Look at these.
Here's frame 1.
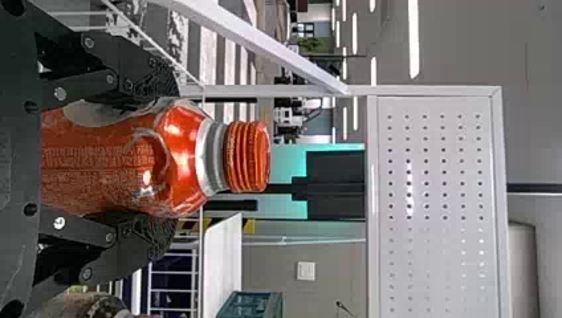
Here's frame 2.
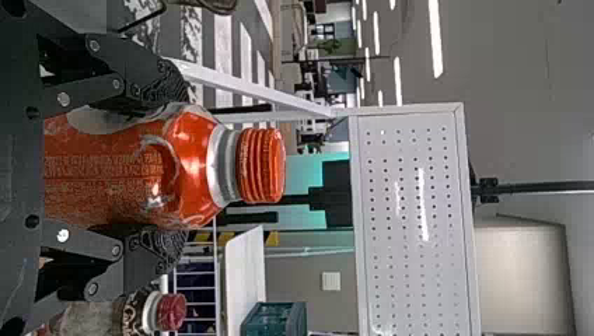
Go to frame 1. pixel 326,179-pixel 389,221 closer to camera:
Pixel 389,221.
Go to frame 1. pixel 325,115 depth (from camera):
27.4 feet.
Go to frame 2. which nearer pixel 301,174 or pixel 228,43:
Pixel 301,174.
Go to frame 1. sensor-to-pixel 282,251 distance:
6.7 feet.
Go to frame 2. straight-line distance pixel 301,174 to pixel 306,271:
2.3 feet.
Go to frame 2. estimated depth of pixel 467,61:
10.3 feet.
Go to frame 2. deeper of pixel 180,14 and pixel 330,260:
Pixel 180,14.
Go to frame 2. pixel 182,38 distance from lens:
8.3 feet.
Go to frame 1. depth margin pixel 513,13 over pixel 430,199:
5.6 feet.
